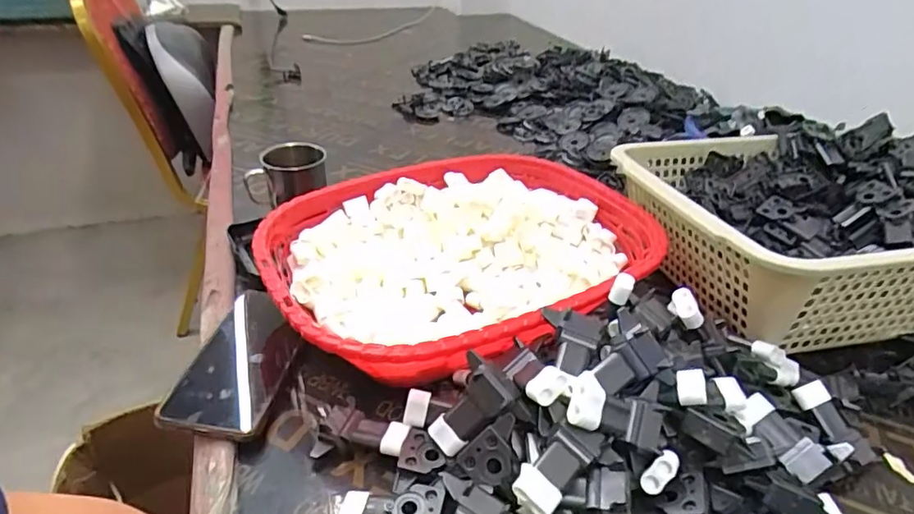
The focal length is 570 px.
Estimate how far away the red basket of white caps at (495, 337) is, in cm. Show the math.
Edges: (286, 320), (628, 197)
Actual span ≈ 34.2 cm
Span in pixels = √((628 − 286)² + (320 − 197)²) = 363 px
Depth = focal length × actual span / span in pixels = 570 × 34.2 / 363 = 53.7 cm
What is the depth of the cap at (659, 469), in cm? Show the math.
Edges: (677, 454), (643, 491)
Actual span ≈ 3.1 cm
Span in pixels = √((677 − 643)² + (491 − 454)²) = 50 px
Depth = focal length × actual span / span in pixels = 570 × 3.1 / 50 = 35.3 cm
